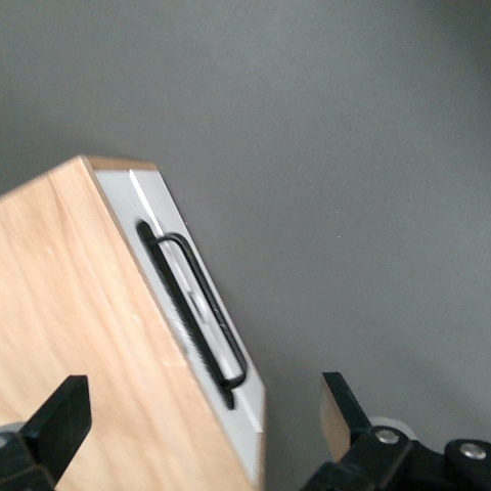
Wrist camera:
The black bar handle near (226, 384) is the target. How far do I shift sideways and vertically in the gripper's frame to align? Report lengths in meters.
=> right by 0.005; down by 0.090
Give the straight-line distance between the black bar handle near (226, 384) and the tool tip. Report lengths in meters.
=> 0.237
